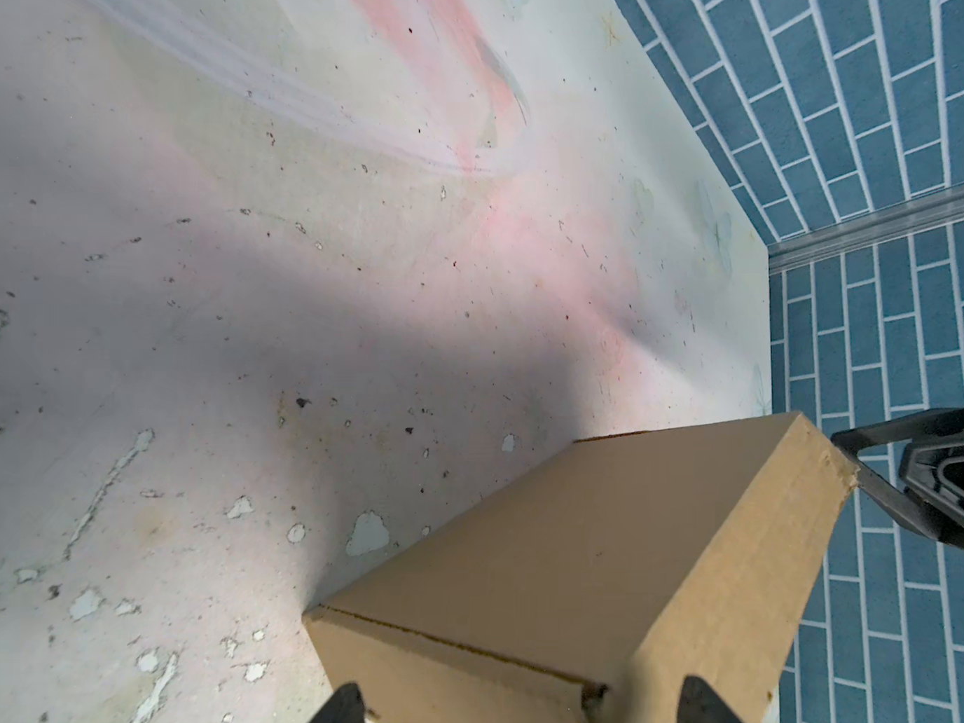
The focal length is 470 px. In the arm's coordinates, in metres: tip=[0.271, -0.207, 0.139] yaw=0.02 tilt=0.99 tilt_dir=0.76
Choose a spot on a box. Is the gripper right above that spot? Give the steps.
Box: at (590, 549)
Spot straight below the gripper: (256, 604)
Gap right in the picture ≈ 0.062 m
Gap up in the picture ≈ 0.021 m
Picture right, in the arm's axes = (cos(yaw), sin(yaw)) = (cos(0.02), sin(0.02)) = (1.000, 0.020)
Picture up, in the arm's axes = (-sin(yaw), cos(yaw)) = (-0.020, 1.000)
Move = gap right * picture right + gap up * picture up = 0.062 * (1.000, 0.020) + 0.021 * (-0.020, 1.000) = (0.062, 0.022) m
New position = tip + move = (0.271, -0.207) + (0.062, 0.022) = (0.333, -0.185) m
Distance to move = sqrt(0.062^2 + 0.022^2) = 0.066 m
Lined up (within 0.02 m)? 0.066 >= 0.02, so no
